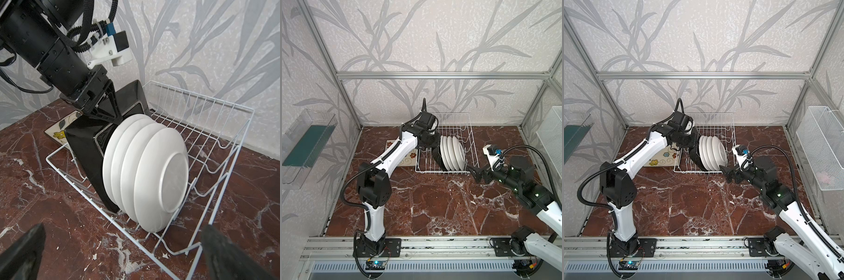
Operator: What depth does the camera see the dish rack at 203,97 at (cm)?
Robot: roughly 57.3 centimeters
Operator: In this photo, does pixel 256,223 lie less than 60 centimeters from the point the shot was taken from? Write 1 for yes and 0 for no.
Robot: 1
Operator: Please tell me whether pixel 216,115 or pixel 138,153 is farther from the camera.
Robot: pixel 216,115
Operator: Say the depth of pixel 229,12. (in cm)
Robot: roughly 42.7 centimeters
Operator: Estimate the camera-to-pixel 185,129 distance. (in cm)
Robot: roughly 59.3 centimeters
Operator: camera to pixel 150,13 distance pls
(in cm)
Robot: roughly 51.9 centimeters
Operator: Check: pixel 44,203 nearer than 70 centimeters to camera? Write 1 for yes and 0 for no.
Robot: 1
